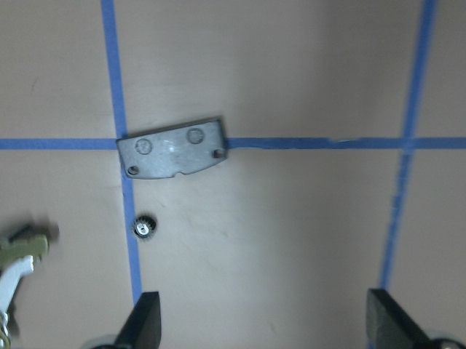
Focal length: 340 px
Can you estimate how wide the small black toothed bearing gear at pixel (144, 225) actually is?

About 2.0 centimetres.

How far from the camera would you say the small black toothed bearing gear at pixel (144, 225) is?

Around 30.7 centimetres.

